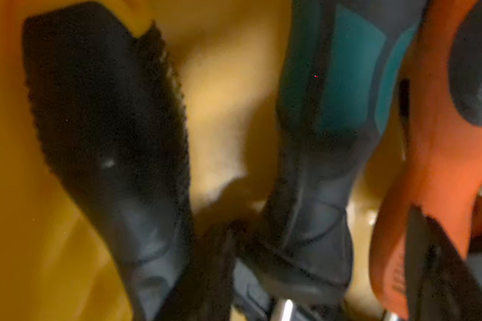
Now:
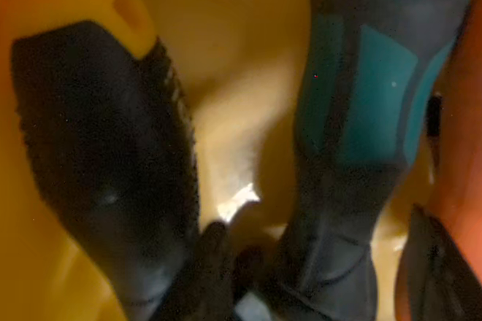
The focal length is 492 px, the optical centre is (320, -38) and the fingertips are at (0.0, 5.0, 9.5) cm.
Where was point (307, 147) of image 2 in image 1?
[289, 118]
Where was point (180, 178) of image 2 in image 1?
[172, 146]
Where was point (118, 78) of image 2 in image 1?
[118, 53]
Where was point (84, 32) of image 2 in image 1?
[88, 11]
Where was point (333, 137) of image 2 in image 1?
[311, 106]
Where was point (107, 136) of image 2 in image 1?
[107, 106]
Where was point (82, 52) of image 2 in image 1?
[86, 29]
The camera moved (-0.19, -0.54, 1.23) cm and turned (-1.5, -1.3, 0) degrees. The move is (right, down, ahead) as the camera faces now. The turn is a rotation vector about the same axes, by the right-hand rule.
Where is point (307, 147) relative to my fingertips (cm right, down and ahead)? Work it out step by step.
In image 1: (289, 118)
Lens distortion: small
Corrected for the turn = (289, 118) rotated by (1.5, 1.3, 0) degrees = (300, 104)
Disparity in y = 104 - 147 = -43 px
Pixels from centre = 104 - (-38) = 142 px
Depth = (focal length * move down - pixels from centre * move ahead) / disparity = (492 * (-0.54) - 142 * 1.23) / (-43) = (-265.68 - 174.66) / (-43) = -440.34 / (-43) = 10.2 cm
Right of the camera ~ -0.3 cm
Down from the camera ~ 3.6 cm
Offset = (right, down, depth) - fingertips = (-0.3, 3.6, 10.2) - (0.0, 5.0, 9.5) = (-0.3, -1.4, 0.7) cm
Would the fingertips close on that exact spot? maybe
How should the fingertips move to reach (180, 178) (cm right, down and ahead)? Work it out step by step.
In image 1: (172, 146)
Lens distortion: small
Corrected for the turn = (172, 146) rotated by (1.5, 1.3, 0) degrees = (185, 130)
Disparity in y = 130 - 178 = -48 px
Pixels from centre = 130 - (-38) = 168 px
Depth = (focal length * move down - pixels from centre * move ahead) / disparity = (492 * (-0.54) - 168 * 1.23) / (-48) = (-265.68 - 206.64) / (-48) = -472.32 / (-48) = 9.8 cm
Right of the camera ~ -2.8 cm
Down from the camera ~ 4.1 cm
Offset = (right, down, depth) - fingertips = (-2.8, 4.1, 9.8) - (0.0, 5.0, 9.5) = (-2.8, -0.9, 0.3) cm
Would the fingertips close on that exact spot? maybe
